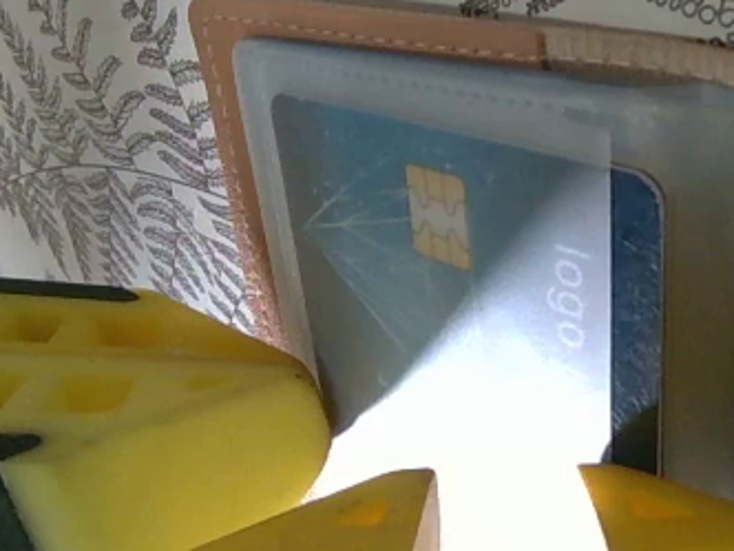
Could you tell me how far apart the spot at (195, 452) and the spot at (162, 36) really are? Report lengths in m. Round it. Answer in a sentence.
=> They're about 0.07 m apart.
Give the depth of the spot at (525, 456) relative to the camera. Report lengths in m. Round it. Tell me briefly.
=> Around 0.10 m.
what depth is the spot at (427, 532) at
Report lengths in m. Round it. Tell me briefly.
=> Depth: 0.09 m.
